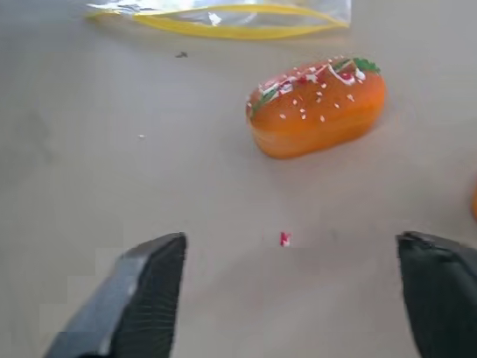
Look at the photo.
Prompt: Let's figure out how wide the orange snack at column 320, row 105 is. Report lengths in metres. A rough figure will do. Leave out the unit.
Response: 0.05

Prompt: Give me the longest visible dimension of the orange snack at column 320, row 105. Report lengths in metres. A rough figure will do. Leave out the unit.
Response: 0.08

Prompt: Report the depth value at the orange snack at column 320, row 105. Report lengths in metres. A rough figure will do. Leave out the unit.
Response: 0.18

